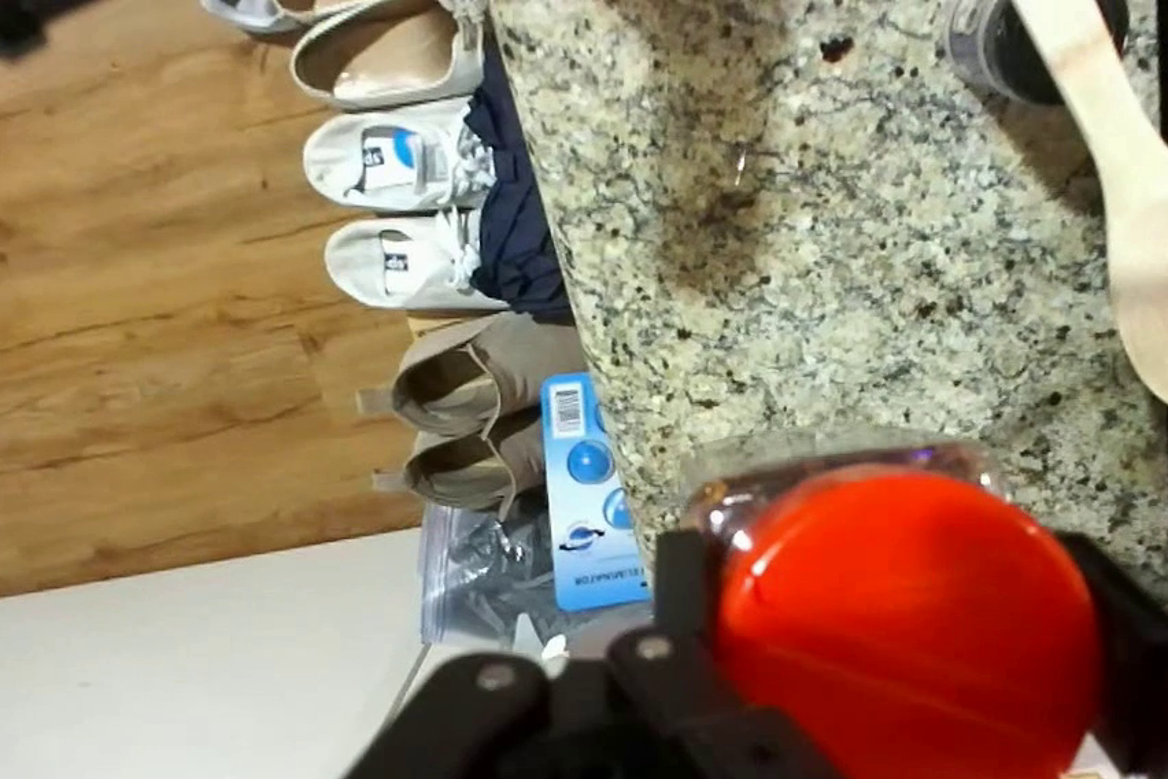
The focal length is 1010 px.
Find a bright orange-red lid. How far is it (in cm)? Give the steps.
Pixel: (906, 628)
Opposite edges: (768, 511), (1072, 756)
Span in the image = √((1072 − 768)² + (756 − 511)²) = 390 px
True span ≈ 5.6 cm
Distance = focal length × true span ÷ span in the image = 1010 × 5.6 ÷ 390 = 14.5 cm
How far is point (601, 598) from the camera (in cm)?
88.1
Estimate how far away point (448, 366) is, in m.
0.84
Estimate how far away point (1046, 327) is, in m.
0.49
